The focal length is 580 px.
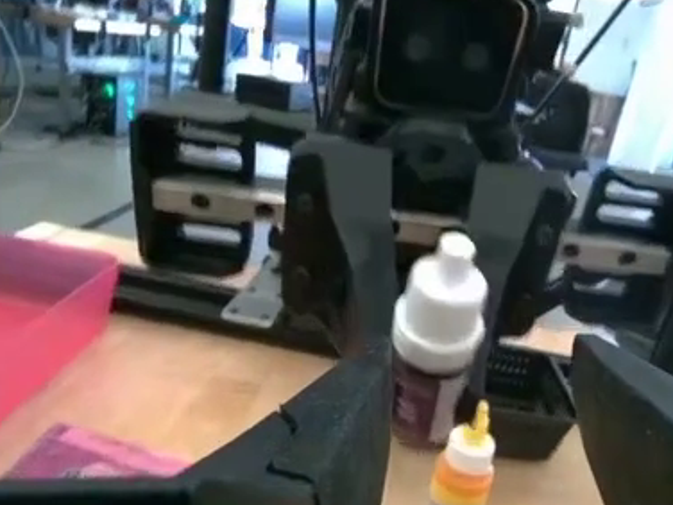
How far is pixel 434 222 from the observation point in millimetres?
190

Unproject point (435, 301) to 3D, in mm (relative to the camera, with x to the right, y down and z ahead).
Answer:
(19, 9, 106)

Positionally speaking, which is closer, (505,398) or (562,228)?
(562,228)

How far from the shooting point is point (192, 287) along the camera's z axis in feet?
2.104

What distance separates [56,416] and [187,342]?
0.451 ft

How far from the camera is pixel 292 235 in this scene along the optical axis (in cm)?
17.9

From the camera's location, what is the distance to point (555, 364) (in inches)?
20.58

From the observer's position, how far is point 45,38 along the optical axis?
15.513ft

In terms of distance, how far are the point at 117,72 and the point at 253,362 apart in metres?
4.817

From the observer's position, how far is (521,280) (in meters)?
0.173

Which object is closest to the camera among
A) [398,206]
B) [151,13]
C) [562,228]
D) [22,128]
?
[562,228]

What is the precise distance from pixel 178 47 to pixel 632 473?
220.48 inches

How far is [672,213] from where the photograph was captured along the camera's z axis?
185 millimetres

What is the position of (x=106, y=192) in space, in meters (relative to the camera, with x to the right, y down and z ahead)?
(-1.334, -0.354, 3.664)

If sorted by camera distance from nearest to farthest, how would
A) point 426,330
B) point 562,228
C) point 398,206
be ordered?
point 426,330, point 562,228, point 398,206

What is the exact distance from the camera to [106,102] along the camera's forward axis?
4.828m

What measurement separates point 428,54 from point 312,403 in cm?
13.9

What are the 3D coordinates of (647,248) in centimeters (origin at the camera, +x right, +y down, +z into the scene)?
(10.7, -0.2, 18.6)

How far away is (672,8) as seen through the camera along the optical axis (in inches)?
162.91

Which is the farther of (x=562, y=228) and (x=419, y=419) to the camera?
(x=562, y=228)

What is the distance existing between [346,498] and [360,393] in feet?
0.047

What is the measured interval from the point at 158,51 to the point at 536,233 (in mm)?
5507

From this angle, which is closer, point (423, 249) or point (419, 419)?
point (419, 419)
